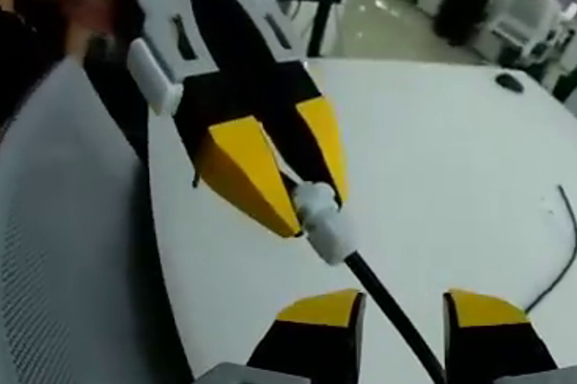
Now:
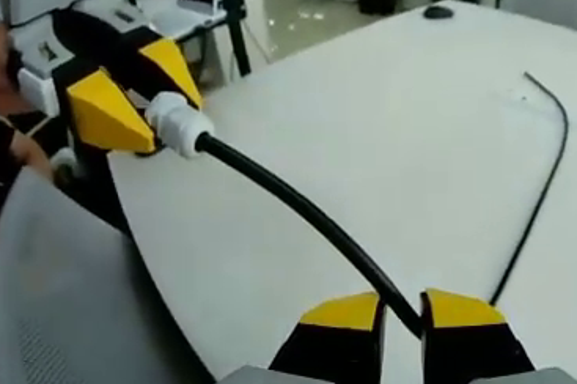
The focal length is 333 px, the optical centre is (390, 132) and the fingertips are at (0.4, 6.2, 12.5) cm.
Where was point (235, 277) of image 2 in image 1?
[241, 270]
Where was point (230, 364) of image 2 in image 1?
[210, 359]
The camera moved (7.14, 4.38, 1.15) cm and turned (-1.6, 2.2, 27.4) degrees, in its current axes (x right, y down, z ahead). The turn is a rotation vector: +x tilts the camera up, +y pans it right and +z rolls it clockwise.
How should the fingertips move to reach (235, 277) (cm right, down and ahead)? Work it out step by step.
In image 1: (241, 270)
Lens distortion: too large to triangulate
Depth ~ 28.8 cm
Right of the camera ~ -15.7 cm
Down from the camera ~ 14.7 cm
From the fingertips = (right, down, depth) - fingertips = (-15.7, 14.7, 28.8) - (0.4, 6.2, 12.5) = (-16.1, 8.5, 16.3) cm
Is that point where the fingertips would close? no
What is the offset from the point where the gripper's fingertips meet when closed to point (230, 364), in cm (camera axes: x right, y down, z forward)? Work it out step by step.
In image 1: (210, 359)
Lens distortion: too large to triangulate
Depth ~ 21.1 cm
Right of the camera ~ -13.8 cm
Down from the camera ~ 20.0 cm
From the fingertips = (right, down, depth) - fingertips = (-13.8, 20.0, 21.1) - (0.4, 6.2, 12.5) = (-14.2, 13.8, 8.6) cm
Is that point where the fingertips would close? no
